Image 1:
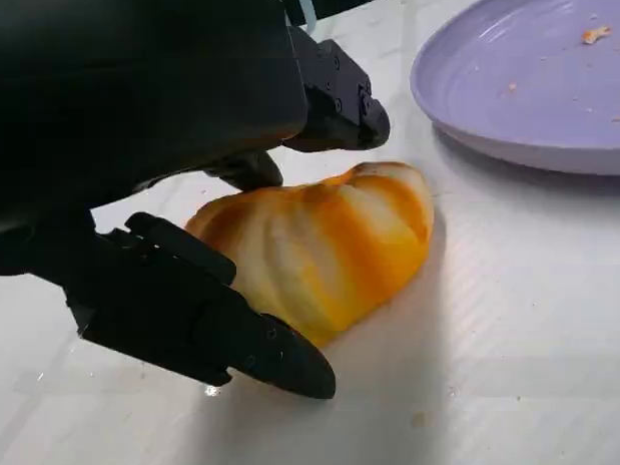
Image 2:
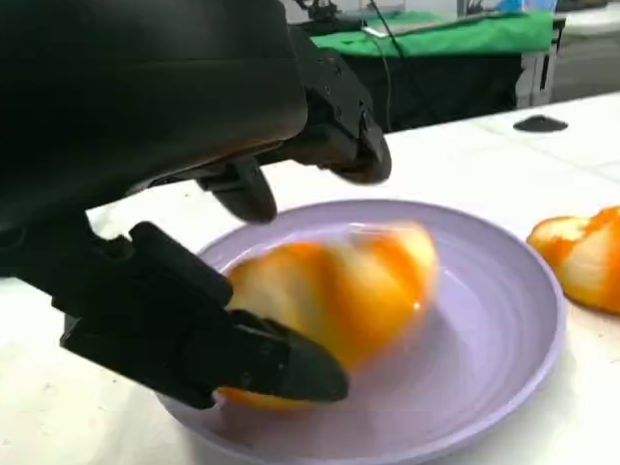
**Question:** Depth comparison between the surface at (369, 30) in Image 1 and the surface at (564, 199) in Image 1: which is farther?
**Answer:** The surface at (369, 30) in Image 1.

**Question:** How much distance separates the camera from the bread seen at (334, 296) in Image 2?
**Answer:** 15.5 centimetres.

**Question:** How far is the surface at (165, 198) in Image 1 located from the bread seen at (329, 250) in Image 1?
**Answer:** 19.8 centimetres.

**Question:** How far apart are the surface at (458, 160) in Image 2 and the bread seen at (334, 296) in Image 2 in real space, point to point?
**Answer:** 30.6 centimetres.

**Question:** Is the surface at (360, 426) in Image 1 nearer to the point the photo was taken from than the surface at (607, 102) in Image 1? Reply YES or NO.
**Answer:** YES.

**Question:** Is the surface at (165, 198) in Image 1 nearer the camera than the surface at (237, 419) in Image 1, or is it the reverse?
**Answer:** The surface at (237, 419) in Image 1.

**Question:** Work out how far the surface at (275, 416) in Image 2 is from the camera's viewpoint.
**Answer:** 16.3 centimetres.

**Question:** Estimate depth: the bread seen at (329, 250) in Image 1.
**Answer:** 12.6 centimetres.

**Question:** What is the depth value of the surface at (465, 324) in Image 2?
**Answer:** 19.4 centimetres.

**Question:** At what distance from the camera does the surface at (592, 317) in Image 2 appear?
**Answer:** 19.1 centimetres.

